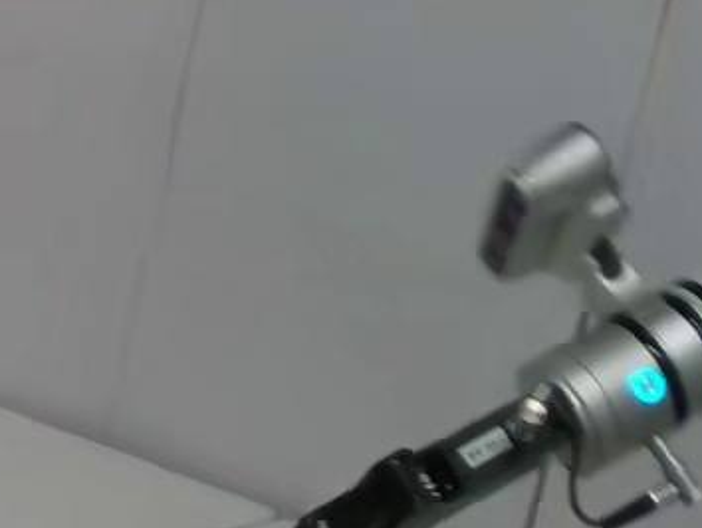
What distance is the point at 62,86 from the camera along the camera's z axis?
1.021 metres

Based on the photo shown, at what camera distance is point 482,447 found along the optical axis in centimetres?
50.1

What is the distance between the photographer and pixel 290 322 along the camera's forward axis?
0.931 meters

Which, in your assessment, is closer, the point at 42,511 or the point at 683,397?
the point at 683,397

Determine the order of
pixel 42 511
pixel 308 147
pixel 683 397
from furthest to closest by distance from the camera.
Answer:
1. pixel 308 147
2. pixel 42 511
3. pixel 683 397

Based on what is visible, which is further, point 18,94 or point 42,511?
point 18,94

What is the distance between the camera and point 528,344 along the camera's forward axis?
0.857 metres

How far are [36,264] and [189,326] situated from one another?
0.525 feet

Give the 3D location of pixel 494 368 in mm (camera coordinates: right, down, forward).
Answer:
(102, 75, 866)

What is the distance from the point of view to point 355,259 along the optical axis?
2.992ft

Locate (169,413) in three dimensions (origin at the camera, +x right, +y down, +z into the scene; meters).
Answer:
(-0.148, 0.122, 0.972)

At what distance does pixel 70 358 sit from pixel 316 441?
23.9 centimetres

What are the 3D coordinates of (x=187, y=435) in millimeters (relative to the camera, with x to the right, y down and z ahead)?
(-132, 139, 966)

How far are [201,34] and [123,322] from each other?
241mm

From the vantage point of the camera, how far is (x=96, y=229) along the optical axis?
1004 millimetres

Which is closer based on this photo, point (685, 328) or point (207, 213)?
point (685, 328)

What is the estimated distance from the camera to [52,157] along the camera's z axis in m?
1.023

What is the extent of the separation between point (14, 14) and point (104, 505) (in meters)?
0.454

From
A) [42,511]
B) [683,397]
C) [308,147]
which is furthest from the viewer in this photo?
[308,147]

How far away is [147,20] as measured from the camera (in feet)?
3.251

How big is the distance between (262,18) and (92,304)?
0.273 m

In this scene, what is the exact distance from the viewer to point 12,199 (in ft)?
3.409

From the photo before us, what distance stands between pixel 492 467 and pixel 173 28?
1.930 ft
